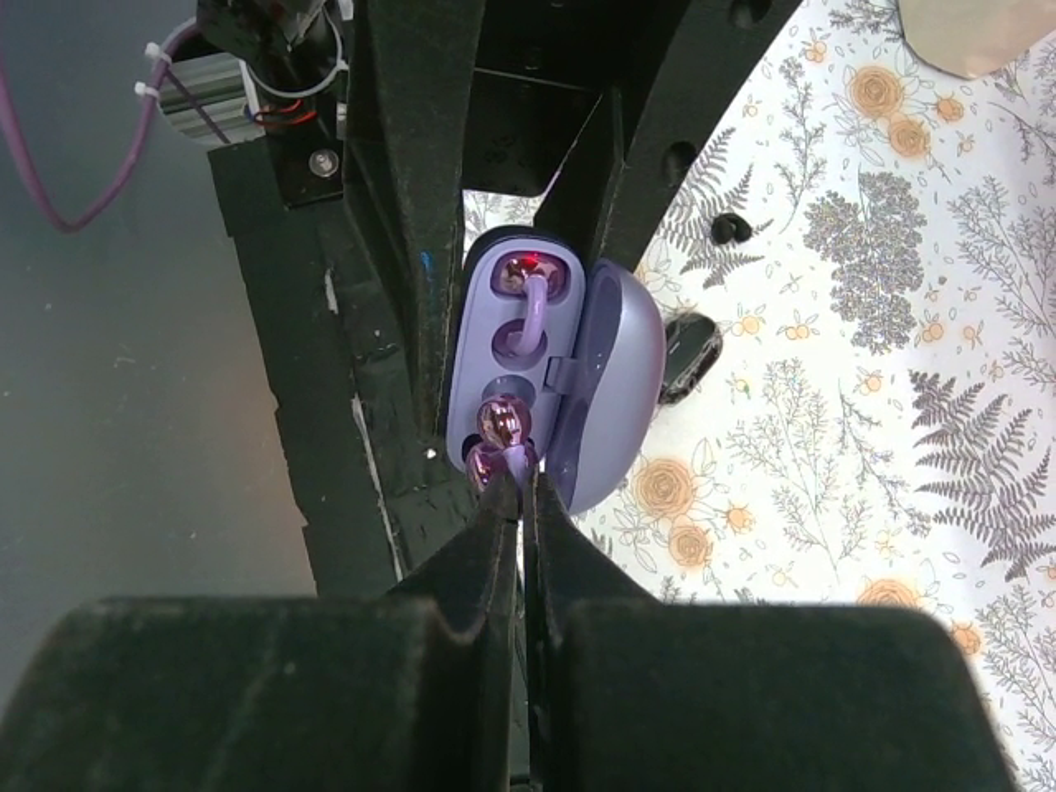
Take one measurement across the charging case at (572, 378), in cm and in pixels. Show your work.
Real span ≈ 4.7 cm
Edge pixels: (459, 335), (653, 410)
Span in the image = √((653 - 459)² + (410 - 335)²) = 208 px
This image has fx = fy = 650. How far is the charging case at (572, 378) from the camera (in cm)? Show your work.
Distance from the camera = focal length × real span / span in the image = 650 × 4.7 / 208 = 14.7 cm
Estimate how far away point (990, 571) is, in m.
0.438
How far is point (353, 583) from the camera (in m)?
0.426
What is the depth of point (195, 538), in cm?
42.7
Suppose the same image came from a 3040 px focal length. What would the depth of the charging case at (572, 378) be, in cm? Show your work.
Distance from the camera = focal length × real span / span in the image = 3040 × 4.7 / 208 = 68.7 cm
